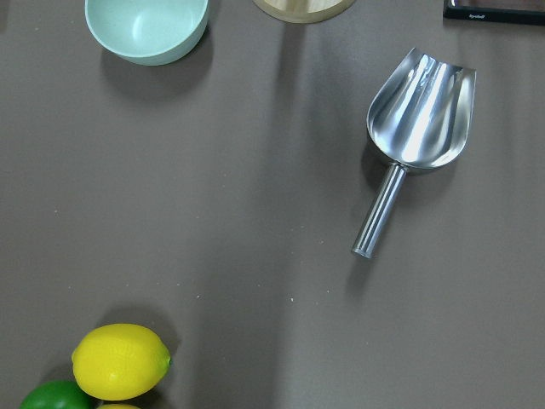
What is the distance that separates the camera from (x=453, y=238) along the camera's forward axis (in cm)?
40.0

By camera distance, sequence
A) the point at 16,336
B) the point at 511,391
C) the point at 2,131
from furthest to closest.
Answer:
1. the point at 2,131
2. the point at 16,336
3. the point at 511,391

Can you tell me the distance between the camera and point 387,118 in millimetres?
400

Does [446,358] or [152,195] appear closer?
[446,358]

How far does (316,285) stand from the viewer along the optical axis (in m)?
0.404

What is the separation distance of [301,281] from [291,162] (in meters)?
0.128

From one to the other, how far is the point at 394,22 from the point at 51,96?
41.1cm

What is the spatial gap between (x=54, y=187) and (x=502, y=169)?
0.488m

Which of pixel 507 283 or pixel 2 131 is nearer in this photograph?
pixel 507 283

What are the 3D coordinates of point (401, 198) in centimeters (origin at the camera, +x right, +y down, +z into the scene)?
(13.4, -0.4, 41.2)

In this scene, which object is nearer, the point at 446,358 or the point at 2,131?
the point at 446,358

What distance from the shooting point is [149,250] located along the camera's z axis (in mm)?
425

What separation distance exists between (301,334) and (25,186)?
35.1 cm

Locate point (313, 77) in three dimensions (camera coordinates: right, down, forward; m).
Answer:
(0.045, -0.142, 0.444)

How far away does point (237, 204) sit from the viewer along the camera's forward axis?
42.6cm

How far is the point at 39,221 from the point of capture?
0.441 metres

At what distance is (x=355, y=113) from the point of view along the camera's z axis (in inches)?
17.03

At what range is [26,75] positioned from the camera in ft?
1.564

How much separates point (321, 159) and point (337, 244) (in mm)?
92

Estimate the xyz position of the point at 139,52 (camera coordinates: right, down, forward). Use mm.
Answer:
(-156, -175, 457)

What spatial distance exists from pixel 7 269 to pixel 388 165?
0.425m

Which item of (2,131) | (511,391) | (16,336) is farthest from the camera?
(2,131)

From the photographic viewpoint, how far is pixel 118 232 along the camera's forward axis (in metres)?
0.432
